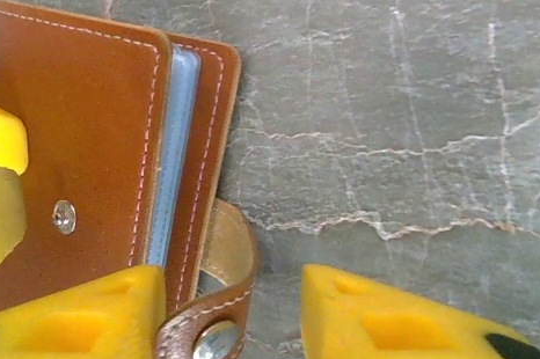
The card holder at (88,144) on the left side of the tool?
Yes
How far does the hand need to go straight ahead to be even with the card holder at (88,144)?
Counting only the direction the gripper points, the card holder at (88,144) is ahead of the jaw tips by 2.8 cm.
